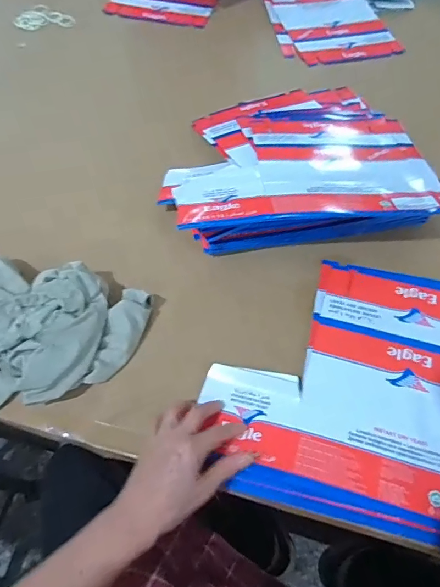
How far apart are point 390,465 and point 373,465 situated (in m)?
0.02

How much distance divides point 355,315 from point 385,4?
0.89m

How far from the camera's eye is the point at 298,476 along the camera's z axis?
42.7 cm

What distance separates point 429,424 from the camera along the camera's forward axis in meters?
0.45

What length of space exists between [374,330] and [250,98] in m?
0.55

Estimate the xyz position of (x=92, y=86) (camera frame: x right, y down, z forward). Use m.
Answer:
(-0.241, -0.398, 0.815)

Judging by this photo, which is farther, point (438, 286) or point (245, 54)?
point (245, 54)

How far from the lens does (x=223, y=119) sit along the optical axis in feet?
2.42

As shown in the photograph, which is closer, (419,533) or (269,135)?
(419,533)

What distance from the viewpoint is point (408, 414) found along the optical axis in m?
0.45

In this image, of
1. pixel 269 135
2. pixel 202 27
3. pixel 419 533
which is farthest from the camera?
pixel 202 27

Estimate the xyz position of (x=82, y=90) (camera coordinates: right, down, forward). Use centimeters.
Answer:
(-25.6, -38.6, 80.9)

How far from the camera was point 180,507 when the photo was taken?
383 millimetres

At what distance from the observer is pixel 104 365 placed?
50.7cm

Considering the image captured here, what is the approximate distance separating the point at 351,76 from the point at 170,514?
33.22 inches

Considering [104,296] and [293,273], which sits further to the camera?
[293,273]

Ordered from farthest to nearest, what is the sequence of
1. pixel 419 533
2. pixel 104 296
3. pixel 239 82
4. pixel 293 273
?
1. pixel 239 82
2. pixel 293 273
3. pixel 104 296
4. pixel 419 533

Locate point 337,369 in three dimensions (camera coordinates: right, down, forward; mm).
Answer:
(143, 92, 488)

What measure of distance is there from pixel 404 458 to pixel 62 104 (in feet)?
2.65

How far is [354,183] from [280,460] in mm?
370

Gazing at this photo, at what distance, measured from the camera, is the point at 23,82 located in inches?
32.20

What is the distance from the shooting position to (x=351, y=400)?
463 mm

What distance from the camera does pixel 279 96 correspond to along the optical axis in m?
0.79
